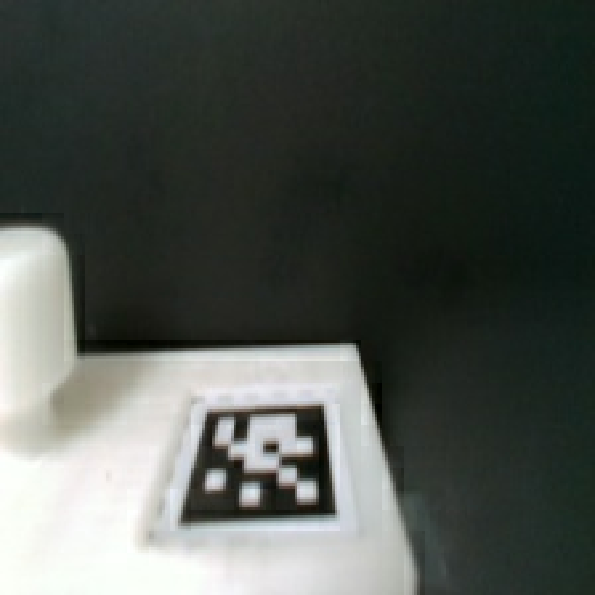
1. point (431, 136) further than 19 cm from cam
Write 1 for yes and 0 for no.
0
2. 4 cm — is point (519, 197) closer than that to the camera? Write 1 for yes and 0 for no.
0
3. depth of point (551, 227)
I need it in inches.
3.4 in
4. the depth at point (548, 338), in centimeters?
9.0 cm
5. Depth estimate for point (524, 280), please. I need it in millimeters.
88 mm
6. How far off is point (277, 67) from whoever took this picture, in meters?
0.081 m
